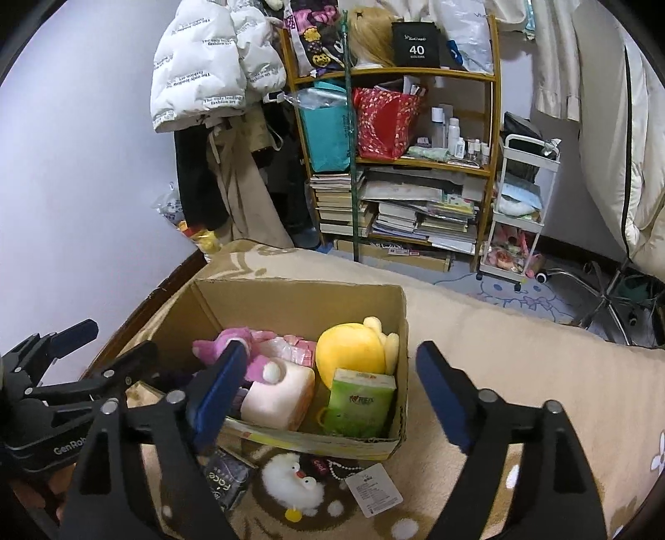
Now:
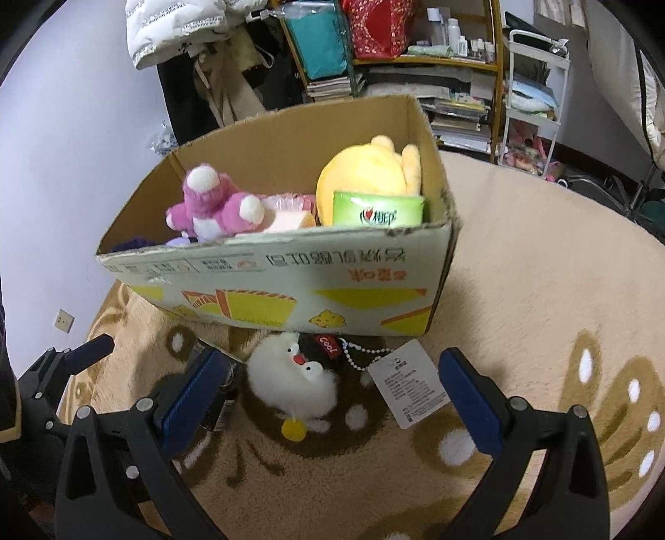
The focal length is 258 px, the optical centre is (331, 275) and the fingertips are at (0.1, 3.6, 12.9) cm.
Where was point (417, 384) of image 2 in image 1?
[378, 491]
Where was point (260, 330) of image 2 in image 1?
[268, 445]
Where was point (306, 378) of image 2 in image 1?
[305, 487]
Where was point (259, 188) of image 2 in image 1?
[269, 327]
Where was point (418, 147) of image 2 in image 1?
[399, 336]
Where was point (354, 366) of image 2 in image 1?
[336, 477]
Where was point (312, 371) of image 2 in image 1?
[309, 483]
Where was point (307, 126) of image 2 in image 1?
[315, 297]
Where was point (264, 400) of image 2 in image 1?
[275, 497]
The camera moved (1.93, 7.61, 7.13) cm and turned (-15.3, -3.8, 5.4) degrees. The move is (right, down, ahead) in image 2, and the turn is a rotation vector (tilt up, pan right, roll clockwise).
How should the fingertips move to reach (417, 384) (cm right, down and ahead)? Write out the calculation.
Same point in image 1: (378, 491)
Lens distortion: too large to triangulate
Depth by eye ~ 15.1 cm
Right of the camera ~ 5.6 cm
Down from the camera ~ 7.1 cm
Offset = (right, down, depth) - fingertips = (5.6, 7.1, 15.1) - (0.1, 3.6, 12.9) = (5.5, 3.5, 2.2) cm
Between the fingers? no
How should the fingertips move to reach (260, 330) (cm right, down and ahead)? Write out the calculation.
Same point in image 1: (268, 445)
Lens distortion: too large to triangulate
Depth by eye ~ 20.2 cm
Right of the camera ~ -5.8 cm
Down from the camera ~ 4.4 cm
Offset = (right, down, depth) - fingertips = (-5.8, 4.4, 20.2) - (0.1, 3.6, 12.9) = (-5.9, 0.8, 7.3) cm
Between the fingers? no
